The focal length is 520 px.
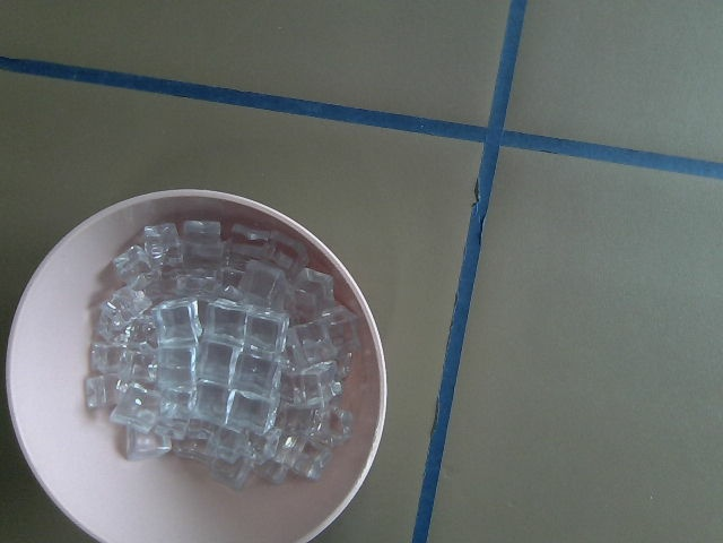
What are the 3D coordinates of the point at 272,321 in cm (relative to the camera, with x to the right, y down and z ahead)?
(-5.3, 3.1, 30.8)

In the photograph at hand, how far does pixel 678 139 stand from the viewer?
0.337 meters

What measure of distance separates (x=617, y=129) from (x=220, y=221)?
0.259 meters

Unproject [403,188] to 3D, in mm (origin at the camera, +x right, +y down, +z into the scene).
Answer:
(28, -55, 352)

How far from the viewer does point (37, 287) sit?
0.911 ft

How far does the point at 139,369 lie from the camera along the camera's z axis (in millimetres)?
319

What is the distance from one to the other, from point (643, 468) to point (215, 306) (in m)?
0.304

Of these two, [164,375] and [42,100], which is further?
[42,100]

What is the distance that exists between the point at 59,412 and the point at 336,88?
0.865 ft

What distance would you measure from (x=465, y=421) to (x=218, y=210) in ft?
0.707

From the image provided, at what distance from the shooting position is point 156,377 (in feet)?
1.041

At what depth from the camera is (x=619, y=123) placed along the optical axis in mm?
339

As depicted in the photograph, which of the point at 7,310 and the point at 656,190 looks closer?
the point at 656,190

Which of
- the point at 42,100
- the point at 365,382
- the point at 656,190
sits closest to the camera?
the point at 365,382

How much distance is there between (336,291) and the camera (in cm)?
30.5

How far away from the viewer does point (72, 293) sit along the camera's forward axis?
0.992 feet

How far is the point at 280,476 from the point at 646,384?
0.815ft

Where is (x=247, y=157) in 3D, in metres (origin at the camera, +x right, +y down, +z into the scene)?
(-0.079, -0.077, 0.358)

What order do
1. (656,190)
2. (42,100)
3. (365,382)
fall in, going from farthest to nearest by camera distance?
1. (42,100)
2. (656,190)
3. (365,382)

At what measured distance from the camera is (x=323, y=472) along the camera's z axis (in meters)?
0.313

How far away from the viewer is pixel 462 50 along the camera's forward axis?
1.124 feet

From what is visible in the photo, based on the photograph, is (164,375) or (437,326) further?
(437,326)

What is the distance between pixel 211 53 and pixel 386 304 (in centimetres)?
20.8
